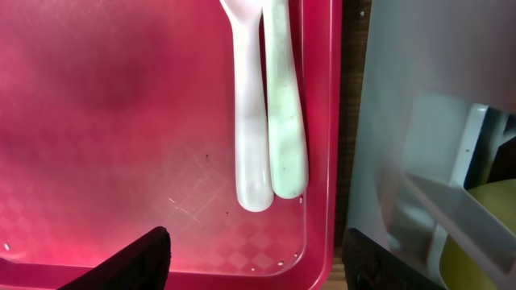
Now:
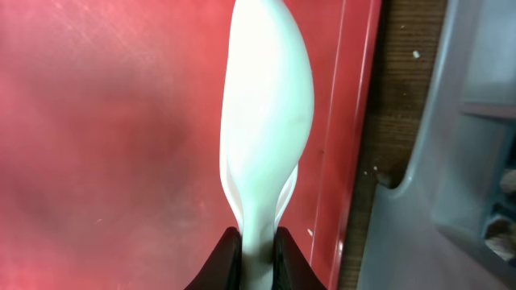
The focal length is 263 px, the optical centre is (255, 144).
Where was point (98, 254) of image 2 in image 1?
[74, 175]
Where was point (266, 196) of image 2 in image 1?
moved
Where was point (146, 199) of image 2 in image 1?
[104, 102]
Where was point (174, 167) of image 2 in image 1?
[124, 55]
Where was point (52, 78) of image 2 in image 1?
out of view
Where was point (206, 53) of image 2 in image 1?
out of view
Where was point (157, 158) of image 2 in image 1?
[103, 47]
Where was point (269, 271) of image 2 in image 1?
moved
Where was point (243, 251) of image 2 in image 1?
moved
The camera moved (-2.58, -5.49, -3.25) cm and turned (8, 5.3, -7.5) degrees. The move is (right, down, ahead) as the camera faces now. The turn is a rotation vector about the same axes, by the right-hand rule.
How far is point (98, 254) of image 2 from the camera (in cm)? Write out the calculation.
In image 1: (74, 175)
Lens distortion: small
Without the rotation = (74, 175) rotated by (-8, -5.3, 7.5) degrees = (26, 189)
Disparity in x = 26 - 98 = -72 px
Pixels from centre = 26 - 255 = -229 px
Depth = (focal length × move right - pixels from centre × move ahead) / disparity = (263 × (-2.58) - (-229) × (-3.25)) / (-72) = (-678.54 - 744.25) / (-72) = -1422.79 / (-72) = 19.8 cm
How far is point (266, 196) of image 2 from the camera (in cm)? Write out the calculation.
In image 1: it moved, so can't triangulate
Depth ≈ 8.2 cm
